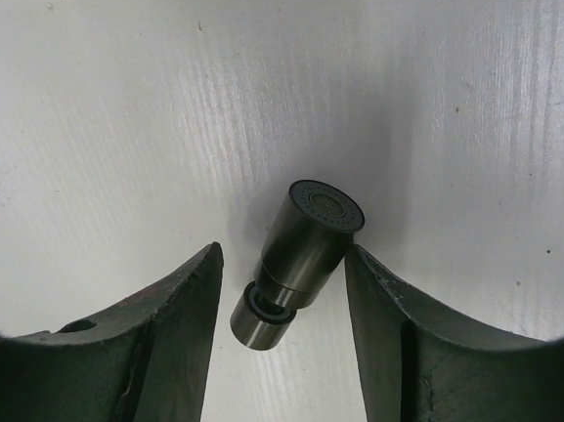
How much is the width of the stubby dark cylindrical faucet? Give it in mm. 24
